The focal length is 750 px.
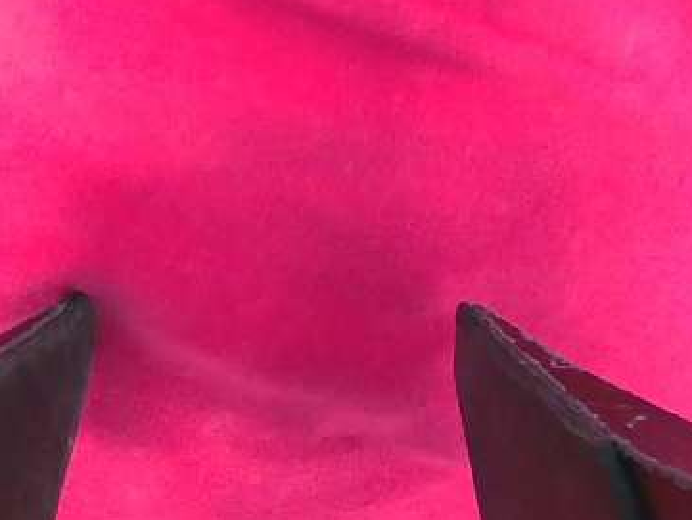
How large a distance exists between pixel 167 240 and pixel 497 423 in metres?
0.070

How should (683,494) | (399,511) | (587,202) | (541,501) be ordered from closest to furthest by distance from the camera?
(683,494) < (541,501) < (587,202) < (399,511)

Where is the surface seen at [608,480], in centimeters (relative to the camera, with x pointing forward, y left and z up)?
(7.7, -2.6, -2.2)

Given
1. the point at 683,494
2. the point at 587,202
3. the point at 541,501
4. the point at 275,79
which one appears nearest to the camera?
the point at 683,494

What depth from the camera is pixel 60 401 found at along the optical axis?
0.419 ft

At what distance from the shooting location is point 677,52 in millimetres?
150

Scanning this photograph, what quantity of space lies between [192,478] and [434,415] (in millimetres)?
55

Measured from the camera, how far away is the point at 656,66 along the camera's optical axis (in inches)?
5.89

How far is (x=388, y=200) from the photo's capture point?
14.9 centimetres

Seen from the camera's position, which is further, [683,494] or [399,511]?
[399,511]

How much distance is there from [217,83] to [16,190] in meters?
0.042

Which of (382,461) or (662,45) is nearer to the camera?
(662,45)

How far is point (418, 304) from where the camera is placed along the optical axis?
0.160m

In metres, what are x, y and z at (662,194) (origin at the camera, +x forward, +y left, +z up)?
(0.161, -0.066, 0.014)

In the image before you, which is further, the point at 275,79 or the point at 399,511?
the point at 399,511

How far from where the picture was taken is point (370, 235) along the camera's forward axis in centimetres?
15.2

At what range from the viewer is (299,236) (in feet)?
0.490

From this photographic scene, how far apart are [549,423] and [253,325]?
7.5 centimetres

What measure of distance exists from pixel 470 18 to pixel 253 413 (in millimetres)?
92

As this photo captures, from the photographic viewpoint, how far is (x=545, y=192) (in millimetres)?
155

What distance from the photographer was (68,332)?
0.131 metres

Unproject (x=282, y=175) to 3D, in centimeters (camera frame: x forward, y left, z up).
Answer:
(14.4, 1.2, 1.6)

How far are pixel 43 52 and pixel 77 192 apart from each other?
1.03 inches
